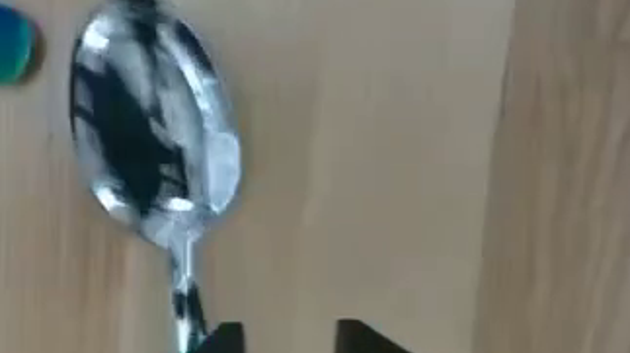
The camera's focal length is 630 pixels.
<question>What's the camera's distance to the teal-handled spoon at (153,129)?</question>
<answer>around 0.138 m</answer>
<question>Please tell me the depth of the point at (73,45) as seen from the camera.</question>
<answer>around 0.152 m</answer>
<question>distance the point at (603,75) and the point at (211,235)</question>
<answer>around 0.102 m</answer>
